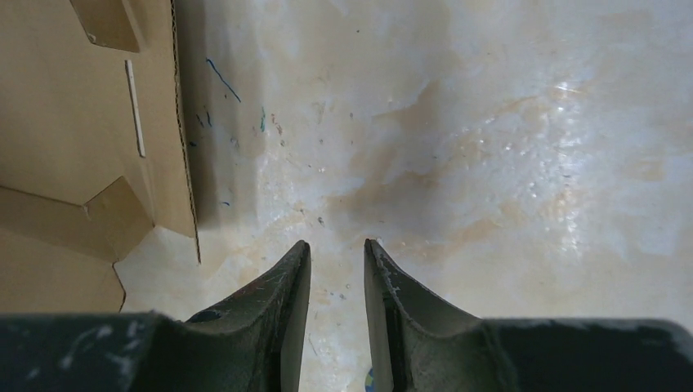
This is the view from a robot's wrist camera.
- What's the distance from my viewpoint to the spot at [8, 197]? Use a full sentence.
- From the viewpoint of this photo, the spot at [8, 197] is 23.6cm away.
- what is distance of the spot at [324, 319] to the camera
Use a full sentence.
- The estimated depth of the spot at [324, 319] from the camera is 19.2cm.
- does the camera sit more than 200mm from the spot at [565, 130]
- nope
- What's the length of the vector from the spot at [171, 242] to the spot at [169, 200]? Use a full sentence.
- A string stretched from the spot at [171, 242] to the spot at [169, 200] would measure 3.1cm.
